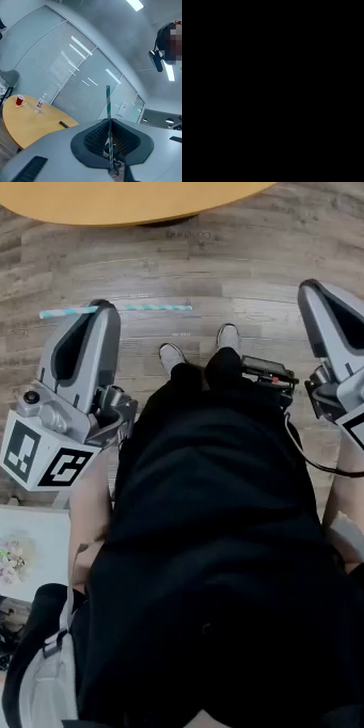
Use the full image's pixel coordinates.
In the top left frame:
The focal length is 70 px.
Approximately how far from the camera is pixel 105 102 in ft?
5.428

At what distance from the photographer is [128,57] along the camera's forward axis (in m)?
1.858

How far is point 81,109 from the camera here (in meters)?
1.464

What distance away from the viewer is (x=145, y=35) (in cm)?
112.8

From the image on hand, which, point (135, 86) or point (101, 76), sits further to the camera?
point (135, 86)

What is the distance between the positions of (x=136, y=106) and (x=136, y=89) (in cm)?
71.1

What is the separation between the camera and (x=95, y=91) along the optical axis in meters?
1.549

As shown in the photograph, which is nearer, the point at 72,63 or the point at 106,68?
the point at 72,63

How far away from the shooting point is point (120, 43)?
1.731 metres

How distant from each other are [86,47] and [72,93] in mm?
1108

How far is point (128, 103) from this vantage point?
6.365ft

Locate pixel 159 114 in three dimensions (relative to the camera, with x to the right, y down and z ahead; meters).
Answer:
(3.742, 1.463, 2.362)

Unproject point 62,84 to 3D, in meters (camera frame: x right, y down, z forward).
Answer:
(-0.557, -0.127, 1.311)

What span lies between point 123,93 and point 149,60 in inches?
64.50

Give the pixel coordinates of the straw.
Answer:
[108,101]

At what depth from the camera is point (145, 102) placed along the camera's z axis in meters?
2.311

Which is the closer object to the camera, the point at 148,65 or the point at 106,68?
the point at 106,68

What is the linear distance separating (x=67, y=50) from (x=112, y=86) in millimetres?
1424

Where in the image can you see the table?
[27, 124]
